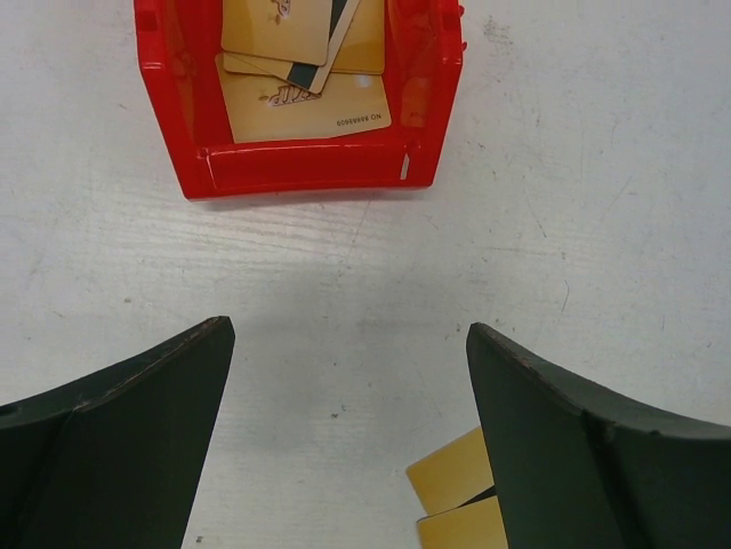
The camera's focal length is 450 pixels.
The red bin at 178,31 is fixed in place; which horizontal direction should the gold credit card at 361,56 be shifted to reach it? -> left
Would the fingertips undershoot the level of the red bin at 178,31 were the gripper moved 6 centimetres forward along its axis? Return a boolean. -> true
